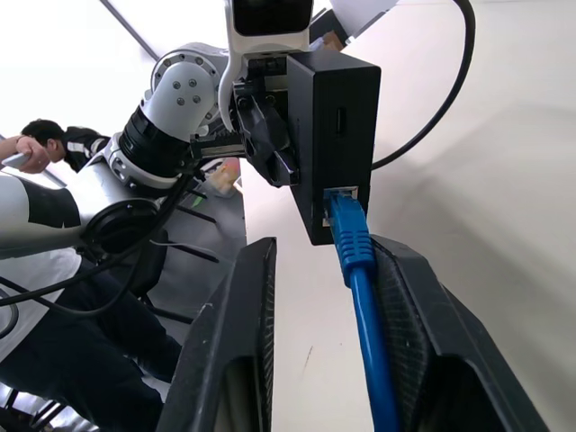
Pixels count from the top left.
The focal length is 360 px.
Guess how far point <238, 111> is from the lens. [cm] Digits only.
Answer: 19.2
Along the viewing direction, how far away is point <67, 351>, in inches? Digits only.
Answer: 33.9
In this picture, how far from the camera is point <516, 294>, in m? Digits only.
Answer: 0.179
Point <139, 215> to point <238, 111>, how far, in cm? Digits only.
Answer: 14.3
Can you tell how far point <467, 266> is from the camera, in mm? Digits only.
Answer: 206
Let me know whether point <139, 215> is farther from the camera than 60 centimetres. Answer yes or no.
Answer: no
